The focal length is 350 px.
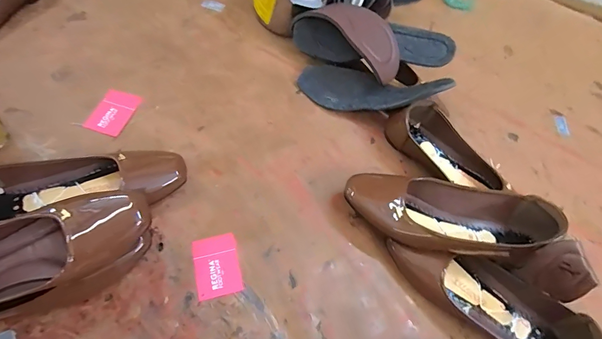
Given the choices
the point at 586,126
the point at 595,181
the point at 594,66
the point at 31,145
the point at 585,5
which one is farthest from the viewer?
the point at 585,5

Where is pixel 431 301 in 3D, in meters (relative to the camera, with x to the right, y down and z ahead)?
(0.163, 0.165, 0.444)

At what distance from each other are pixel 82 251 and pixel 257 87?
0.344 metres

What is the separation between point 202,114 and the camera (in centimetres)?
54.0

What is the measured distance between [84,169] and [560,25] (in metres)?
0.940

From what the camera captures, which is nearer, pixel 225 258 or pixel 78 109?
pixel 225 258

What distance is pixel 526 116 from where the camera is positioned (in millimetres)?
635

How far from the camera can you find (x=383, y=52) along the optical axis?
546mm

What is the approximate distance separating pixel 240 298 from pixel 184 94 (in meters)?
0.321

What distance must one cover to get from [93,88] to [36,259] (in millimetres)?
281

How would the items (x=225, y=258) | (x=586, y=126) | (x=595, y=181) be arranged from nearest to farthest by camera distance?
1. (x=225, y=258)
2. (x=595, y=181)
3. (x=586, y=126)

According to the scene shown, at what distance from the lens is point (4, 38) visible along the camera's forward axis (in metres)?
0.568

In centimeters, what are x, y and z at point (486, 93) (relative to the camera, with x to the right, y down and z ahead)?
(33.8, -13.7, 64.5)

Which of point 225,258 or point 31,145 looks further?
point 31,145

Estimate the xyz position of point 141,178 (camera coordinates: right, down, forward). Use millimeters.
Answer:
(-204, 11, 454)

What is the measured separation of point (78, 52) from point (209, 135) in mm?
271

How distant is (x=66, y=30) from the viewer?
603 millimetres

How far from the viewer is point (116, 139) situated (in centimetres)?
51.2

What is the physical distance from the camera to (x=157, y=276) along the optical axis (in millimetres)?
424

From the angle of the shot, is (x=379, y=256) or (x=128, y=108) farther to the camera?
(x=128, y=108)

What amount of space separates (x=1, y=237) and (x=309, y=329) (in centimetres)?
35.5

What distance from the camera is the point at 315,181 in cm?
50.8

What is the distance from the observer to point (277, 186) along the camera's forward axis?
498mm
